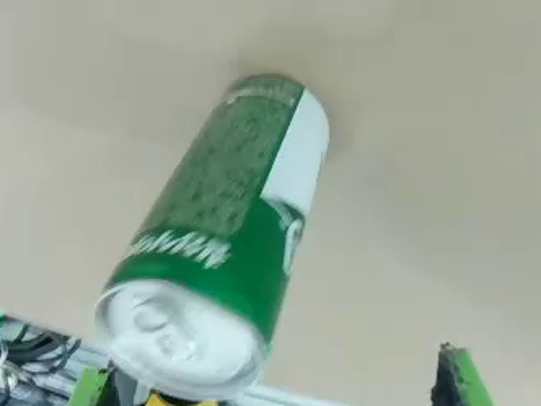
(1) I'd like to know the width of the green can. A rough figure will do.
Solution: 2 inches.
